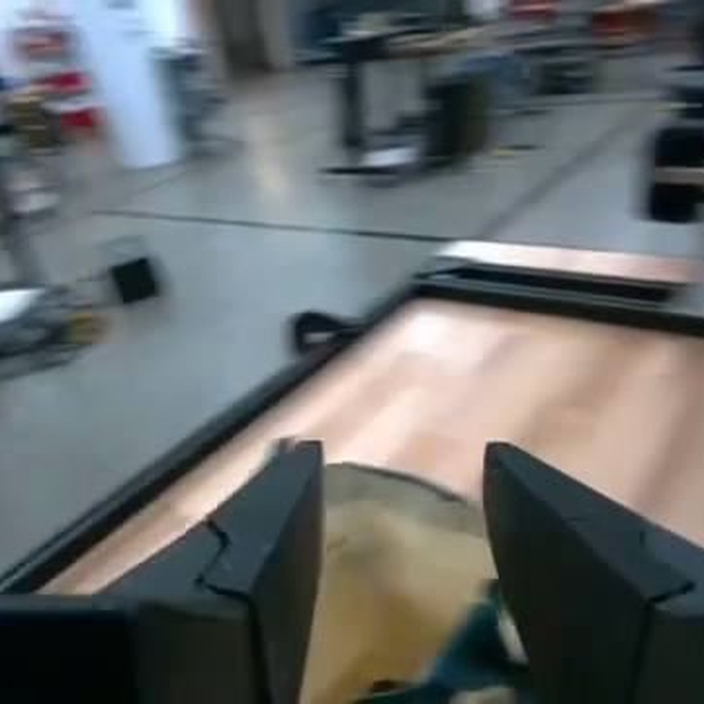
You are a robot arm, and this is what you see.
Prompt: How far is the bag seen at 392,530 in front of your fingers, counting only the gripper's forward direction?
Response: approx. 0.126 m

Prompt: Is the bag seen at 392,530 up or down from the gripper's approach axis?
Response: down

